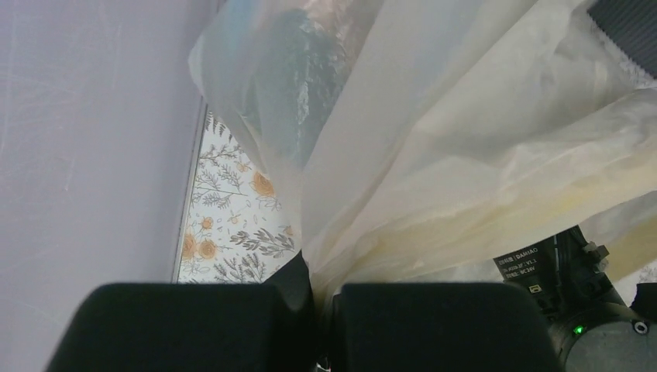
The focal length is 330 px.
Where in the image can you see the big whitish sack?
(465, 155)

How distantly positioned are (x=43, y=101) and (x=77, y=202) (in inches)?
4.60

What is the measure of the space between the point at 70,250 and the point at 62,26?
248 millimetres

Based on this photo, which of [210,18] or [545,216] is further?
[210,18]

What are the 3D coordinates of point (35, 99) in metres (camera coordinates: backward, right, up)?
(-0.330, -0.295, 0.090)

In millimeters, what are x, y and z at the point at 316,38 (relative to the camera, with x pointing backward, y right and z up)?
(-311, -13, 142)

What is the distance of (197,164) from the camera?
0.501 metres

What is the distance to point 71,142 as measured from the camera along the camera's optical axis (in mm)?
370

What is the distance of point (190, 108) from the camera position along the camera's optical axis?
1.664 ft

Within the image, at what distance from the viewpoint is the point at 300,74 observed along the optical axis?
1.050 ft

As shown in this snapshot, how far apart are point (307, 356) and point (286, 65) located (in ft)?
1.005

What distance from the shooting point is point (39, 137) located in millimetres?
340

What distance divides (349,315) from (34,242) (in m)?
0.453

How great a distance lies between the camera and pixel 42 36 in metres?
0.325

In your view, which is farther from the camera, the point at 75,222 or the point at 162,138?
the point at 162,138

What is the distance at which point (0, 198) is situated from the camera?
12.59 inches

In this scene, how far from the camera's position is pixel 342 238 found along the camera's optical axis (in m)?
0.133

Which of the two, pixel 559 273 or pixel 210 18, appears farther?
pixel 210 18
